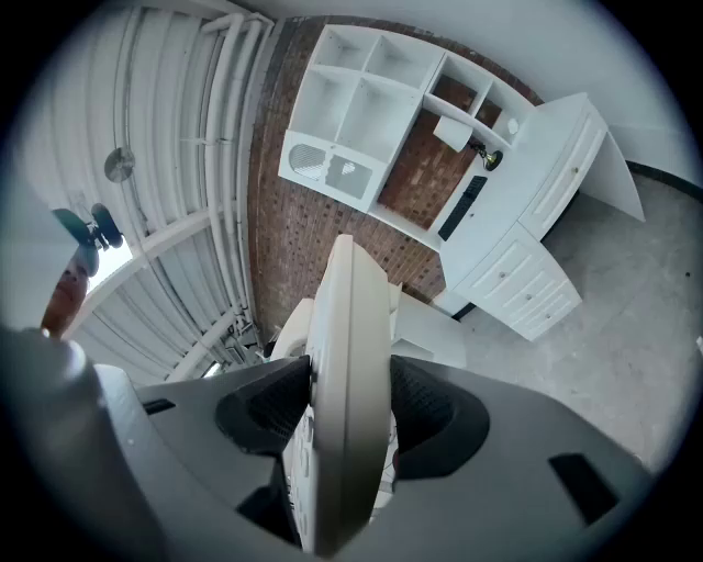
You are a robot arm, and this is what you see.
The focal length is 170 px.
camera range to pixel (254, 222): 1.80 m
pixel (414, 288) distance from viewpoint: 1.63 m
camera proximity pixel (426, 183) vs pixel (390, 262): pixel (426, 183)
